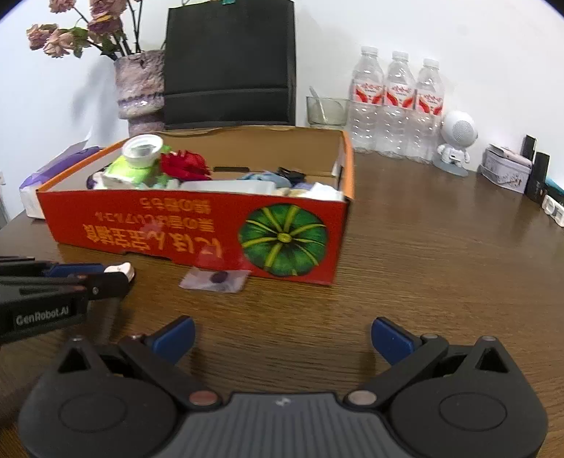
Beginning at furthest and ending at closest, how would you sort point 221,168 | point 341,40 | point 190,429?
1. point 341,40
2. point 221,168
3. point 190,429

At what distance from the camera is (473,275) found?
0.20 m

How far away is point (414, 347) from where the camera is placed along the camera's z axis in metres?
0.09

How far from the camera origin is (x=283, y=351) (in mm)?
150

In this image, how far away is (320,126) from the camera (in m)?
0.50

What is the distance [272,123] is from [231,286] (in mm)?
362

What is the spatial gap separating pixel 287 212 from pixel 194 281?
88 millimetres

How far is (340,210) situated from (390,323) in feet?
0.24

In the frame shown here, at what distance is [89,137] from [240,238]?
0.84 metres

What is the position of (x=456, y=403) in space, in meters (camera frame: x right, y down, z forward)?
(0.040, 0.039, 0.043)

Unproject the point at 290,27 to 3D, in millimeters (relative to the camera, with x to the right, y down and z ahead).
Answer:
(13, -352, 375)

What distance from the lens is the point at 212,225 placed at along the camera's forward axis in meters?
0.18

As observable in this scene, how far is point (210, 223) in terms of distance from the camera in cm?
18.2

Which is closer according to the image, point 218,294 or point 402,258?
point 218,294

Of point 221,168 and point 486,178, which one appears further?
point 486,178

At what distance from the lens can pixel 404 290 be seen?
0.633ft

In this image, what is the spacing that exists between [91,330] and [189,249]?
101 millimetres

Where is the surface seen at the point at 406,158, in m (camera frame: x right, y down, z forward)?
(0.262, -0.154, 0.519)

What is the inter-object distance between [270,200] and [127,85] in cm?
52.2

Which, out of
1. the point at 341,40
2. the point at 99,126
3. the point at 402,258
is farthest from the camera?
the point at 99,126

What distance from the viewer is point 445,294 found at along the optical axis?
187 millimetres

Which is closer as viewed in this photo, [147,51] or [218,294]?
[218,294]

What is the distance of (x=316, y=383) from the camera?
13.1cm
